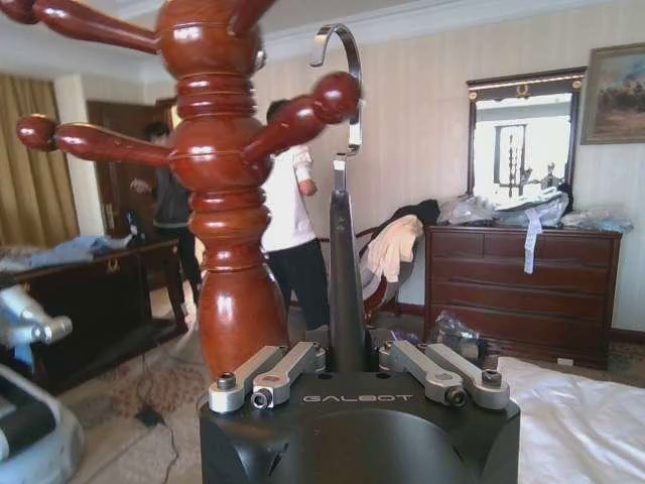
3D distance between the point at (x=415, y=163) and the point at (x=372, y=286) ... 1.14 m
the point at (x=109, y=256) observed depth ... 2.65 m
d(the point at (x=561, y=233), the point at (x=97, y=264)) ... 3.00 m
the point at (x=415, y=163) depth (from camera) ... 3.31 m
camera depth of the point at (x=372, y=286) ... 2.88 m
